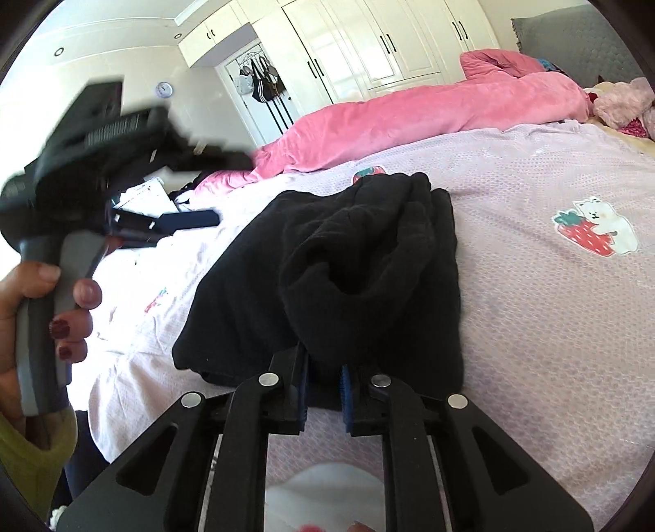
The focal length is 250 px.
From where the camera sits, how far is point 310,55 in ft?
6.203

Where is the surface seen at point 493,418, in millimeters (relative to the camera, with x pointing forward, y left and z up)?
(77, -73, -65)

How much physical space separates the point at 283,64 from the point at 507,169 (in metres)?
2.788

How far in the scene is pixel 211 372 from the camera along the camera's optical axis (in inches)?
5.66

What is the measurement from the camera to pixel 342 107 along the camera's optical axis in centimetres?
52.1

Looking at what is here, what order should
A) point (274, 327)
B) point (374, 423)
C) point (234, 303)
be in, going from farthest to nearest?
point (234, 303) → point (274, 327) → point (374, 423)

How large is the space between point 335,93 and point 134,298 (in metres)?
2.613

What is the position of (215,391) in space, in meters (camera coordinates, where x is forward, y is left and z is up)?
(0.165, 0.086, -0.094)

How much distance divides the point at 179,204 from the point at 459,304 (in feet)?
6.787

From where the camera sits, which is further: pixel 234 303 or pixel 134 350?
pixel 134 350

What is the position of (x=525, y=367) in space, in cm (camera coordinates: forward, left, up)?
(8.4, -9.5, -4.7)

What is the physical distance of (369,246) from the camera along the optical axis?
0.136 m

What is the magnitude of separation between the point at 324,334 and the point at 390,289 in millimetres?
34

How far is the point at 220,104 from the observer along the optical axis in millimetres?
2633

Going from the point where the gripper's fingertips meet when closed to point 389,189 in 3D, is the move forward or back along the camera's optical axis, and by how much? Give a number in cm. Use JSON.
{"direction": "forward", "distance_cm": 5.6}

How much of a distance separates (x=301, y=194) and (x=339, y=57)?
259.6 cm

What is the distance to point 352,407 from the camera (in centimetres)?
7.0

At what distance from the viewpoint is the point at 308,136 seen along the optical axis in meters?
0.580

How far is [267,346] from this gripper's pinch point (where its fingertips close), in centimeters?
3.4

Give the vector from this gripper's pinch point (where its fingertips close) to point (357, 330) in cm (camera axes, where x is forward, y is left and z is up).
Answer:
(-3.0, -1.2, 1.2)

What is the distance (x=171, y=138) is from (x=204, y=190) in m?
1.062

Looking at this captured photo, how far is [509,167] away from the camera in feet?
0.778

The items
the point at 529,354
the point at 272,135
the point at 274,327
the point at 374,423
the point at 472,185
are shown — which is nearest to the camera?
the point at 374,423

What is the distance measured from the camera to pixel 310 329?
103mm

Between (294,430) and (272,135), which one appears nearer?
(294,430)

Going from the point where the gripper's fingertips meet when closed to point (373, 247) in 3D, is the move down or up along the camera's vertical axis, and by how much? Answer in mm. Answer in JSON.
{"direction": "up", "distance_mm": 48}

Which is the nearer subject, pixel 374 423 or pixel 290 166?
pixel 374 423
